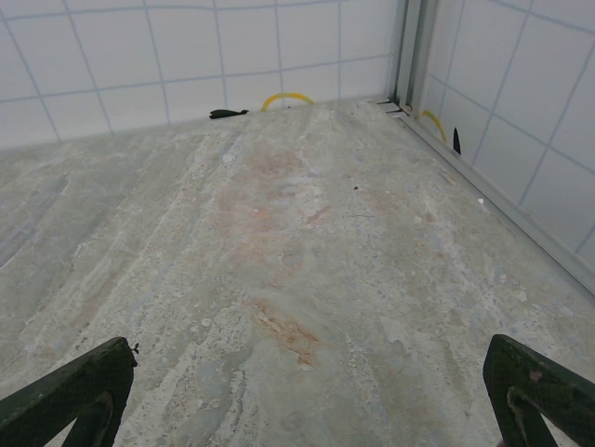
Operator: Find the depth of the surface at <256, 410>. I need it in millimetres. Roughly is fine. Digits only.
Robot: 179
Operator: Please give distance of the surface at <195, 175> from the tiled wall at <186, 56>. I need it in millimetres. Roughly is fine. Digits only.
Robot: 172
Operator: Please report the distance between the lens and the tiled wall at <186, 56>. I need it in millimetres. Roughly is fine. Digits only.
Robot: 419
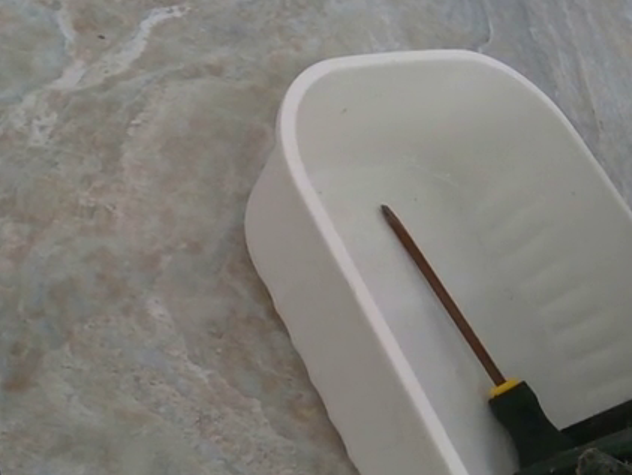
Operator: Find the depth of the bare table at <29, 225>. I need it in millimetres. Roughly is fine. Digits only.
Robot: 204
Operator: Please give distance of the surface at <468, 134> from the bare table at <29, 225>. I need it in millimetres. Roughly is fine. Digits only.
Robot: 206
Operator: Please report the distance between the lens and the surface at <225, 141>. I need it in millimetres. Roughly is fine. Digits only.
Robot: 267
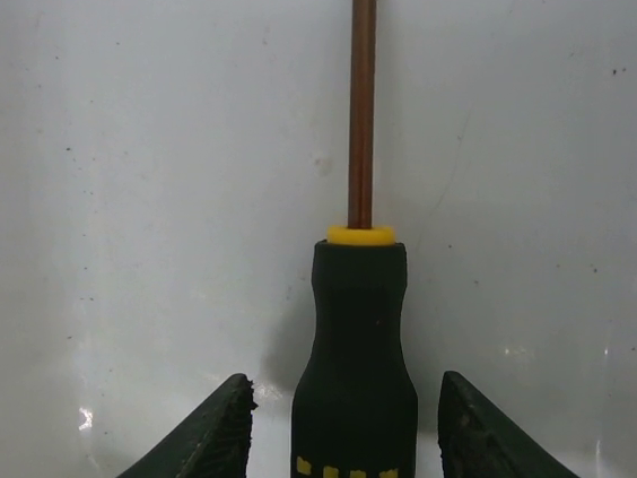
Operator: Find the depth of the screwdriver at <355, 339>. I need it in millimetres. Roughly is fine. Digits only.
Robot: 82
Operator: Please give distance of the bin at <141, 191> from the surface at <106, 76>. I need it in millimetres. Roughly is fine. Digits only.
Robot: 28
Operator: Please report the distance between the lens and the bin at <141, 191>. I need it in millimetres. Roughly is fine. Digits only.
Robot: 108
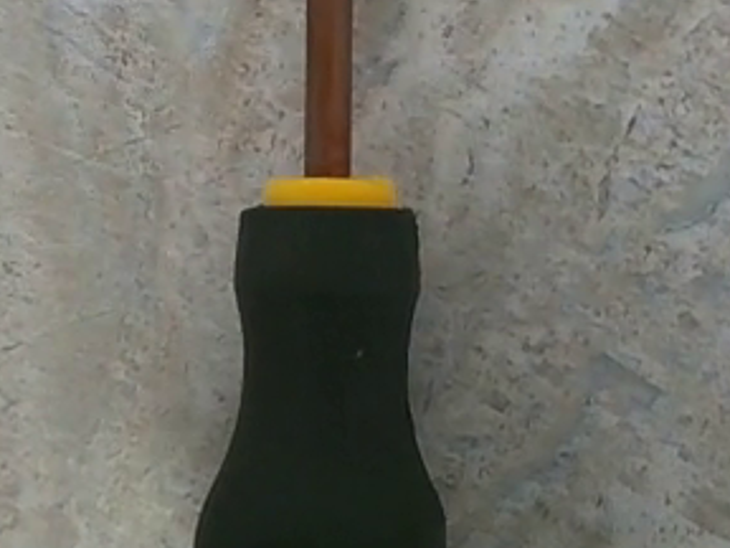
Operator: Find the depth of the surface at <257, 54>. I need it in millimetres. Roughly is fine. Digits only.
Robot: 113
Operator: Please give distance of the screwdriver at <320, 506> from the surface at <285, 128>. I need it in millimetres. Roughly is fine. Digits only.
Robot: 44
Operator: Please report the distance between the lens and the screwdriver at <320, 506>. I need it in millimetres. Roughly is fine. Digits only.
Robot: 92
